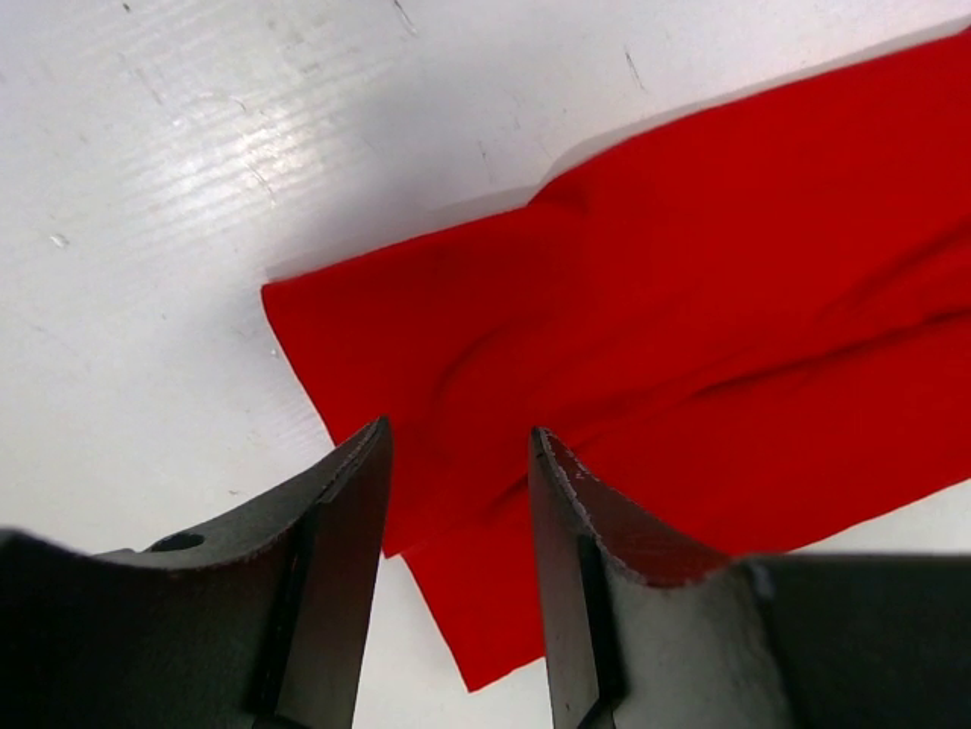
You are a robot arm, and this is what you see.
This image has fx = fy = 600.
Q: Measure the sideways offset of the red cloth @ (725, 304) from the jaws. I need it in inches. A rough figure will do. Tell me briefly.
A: Something like 4 inches to the right.
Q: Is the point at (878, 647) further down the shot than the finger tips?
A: Yep.
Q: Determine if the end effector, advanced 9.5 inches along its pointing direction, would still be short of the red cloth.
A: nope
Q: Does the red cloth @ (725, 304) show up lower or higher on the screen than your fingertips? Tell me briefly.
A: The red cloth @ (725, 304) is higher in the image.
